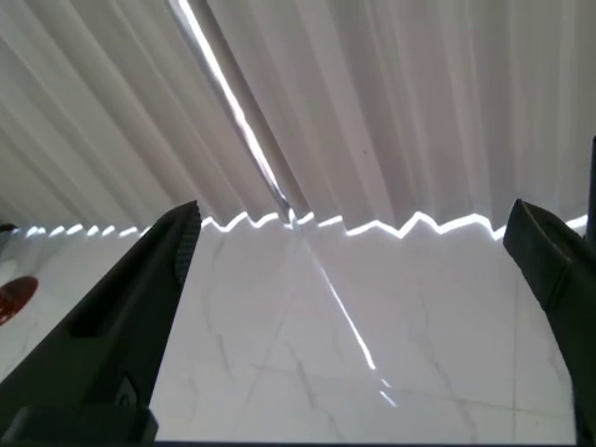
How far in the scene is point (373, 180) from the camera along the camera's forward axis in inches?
53.88

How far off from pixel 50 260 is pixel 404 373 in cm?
190.0

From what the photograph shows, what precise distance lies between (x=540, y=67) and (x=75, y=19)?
1.372 metres

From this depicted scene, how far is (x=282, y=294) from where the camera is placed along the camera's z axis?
1445 millimetres

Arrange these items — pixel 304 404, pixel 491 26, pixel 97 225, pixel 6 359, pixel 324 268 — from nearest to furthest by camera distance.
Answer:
pixel 491 26, pixel 304 404, pixel 324 268, pixel 6 359, pixel 97 225

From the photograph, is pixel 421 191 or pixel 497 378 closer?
pixel 497 378

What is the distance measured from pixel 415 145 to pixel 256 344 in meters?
0.822

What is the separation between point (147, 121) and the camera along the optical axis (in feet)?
5.016

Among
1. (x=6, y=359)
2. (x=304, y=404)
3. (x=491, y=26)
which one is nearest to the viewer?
(x=491, y=26)

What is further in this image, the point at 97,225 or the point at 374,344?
the point at 97,225

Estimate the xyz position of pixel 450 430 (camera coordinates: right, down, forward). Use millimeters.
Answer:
(377, 514, 974)

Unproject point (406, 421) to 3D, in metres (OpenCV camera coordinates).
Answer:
(0.281, 0.514, 1.025)

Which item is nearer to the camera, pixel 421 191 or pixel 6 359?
pixel 421 191

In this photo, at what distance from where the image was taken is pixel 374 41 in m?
1.058

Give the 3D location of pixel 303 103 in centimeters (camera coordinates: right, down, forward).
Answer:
(1.8, -37.2, 125.5)

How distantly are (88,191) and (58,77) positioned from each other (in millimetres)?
638

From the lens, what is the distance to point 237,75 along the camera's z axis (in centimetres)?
127.5

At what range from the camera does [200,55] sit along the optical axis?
1.264m

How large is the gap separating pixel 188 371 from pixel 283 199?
0.719 meters

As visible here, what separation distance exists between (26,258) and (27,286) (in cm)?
25.4

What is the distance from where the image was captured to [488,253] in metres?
1.244

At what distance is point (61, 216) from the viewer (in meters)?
2.263

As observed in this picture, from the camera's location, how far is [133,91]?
144.5cm
